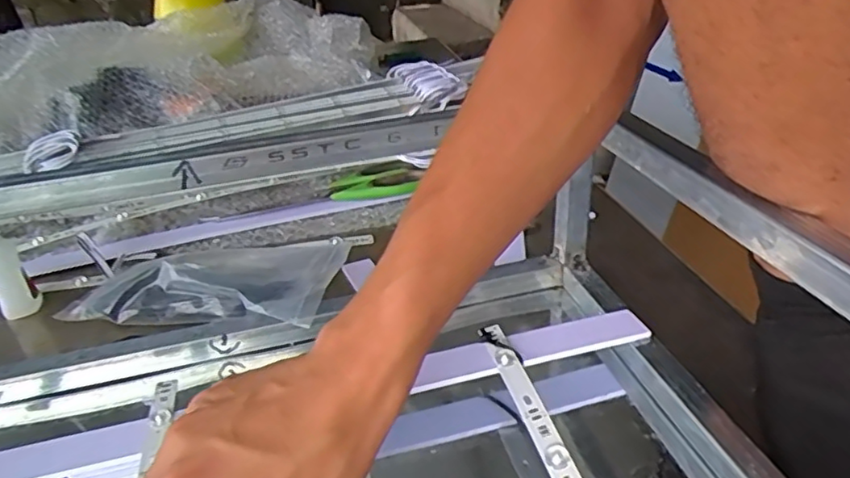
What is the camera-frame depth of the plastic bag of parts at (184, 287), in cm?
51.7
